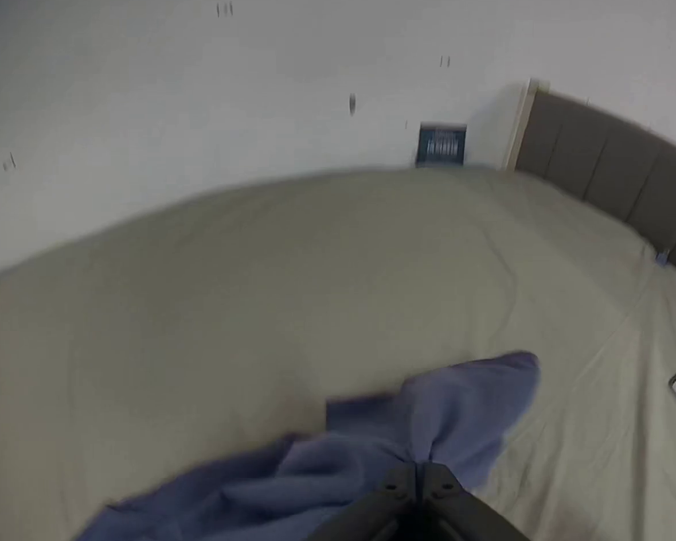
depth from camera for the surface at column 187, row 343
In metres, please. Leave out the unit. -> 0.370
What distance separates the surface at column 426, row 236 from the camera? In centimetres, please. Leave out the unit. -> 55.9
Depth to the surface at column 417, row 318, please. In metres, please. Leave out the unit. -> 0.392
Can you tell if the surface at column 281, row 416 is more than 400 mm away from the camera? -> no
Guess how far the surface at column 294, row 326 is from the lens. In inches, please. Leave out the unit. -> 15.2
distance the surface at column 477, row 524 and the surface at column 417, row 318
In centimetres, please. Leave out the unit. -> 34.3
